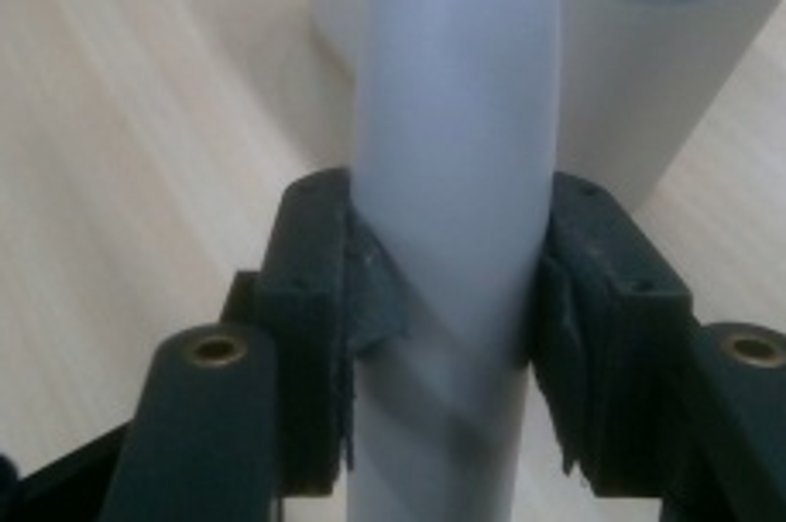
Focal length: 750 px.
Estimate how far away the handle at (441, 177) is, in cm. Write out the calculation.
True size ≈ 2.4 cm
Endpoints: (351, 171), (550, 185)
Size in pixels = √((550 - 351)² + (185 - 171)²) = 199 px
Depth = focal length · true size / size in pixels = 750 · 2.4 / 199 = 9.0 cm
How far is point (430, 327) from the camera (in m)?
0.090
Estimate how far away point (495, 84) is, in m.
0.082
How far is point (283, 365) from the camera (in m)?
0.073
